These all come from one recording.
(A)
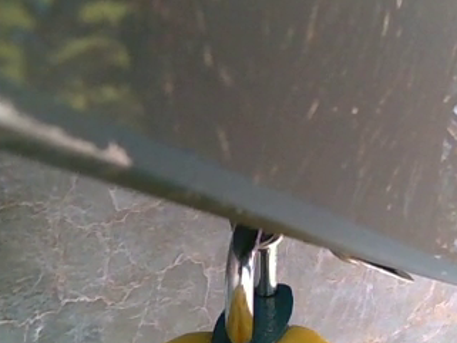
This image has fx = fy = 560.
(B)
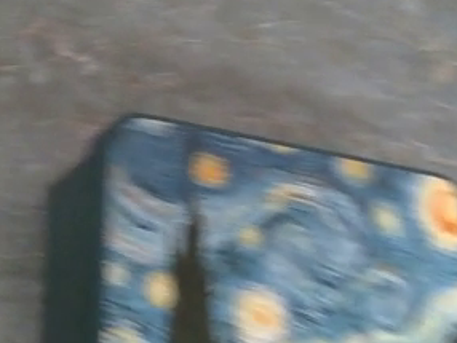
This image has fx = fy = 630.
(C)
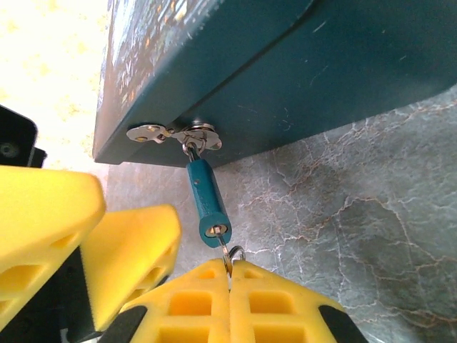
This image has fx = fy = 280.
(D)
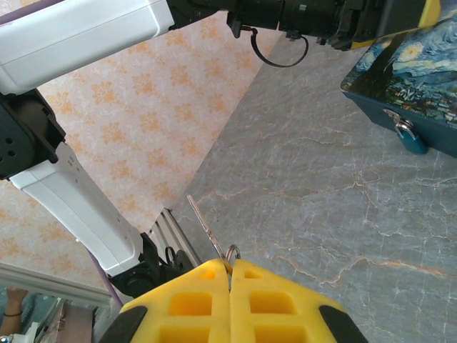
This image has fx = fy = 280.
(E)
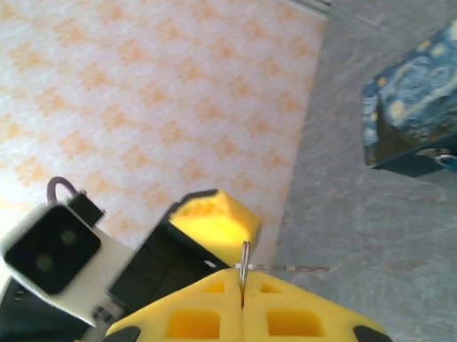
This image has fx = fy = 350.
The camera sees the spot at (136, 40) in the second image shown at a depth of 315 mm.
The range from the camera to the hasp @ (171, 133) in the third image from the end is 108 mm.
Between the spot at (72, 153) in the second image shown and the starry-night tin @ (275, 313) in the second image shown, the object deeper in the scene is the spot at (72, 153) in the second image shown.
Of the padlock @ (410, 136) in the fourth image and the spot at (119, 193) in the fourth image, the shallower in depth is the padlock @ (410, 136) in the fourth image.
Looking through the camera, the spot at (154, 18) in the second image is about 325 mm away.
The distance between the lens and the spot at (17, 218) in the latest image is 693 mm.
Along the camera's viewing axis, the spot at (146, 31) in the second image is 320 mm out.
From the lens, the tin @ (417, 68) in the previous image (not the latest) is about 268 mm away.
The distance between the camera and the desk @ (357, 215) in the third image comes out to 99 mm.
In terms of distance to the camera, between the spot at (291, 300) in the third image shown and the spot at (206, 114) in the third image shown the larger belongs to the spot at (206, 114) in the third image shown.
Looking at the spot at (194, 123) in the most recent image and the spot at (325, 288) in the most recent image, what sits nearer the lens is the spot at (325, 288) in the most recent image.
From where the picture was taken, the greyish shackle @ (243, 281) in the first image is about 93 mm away.
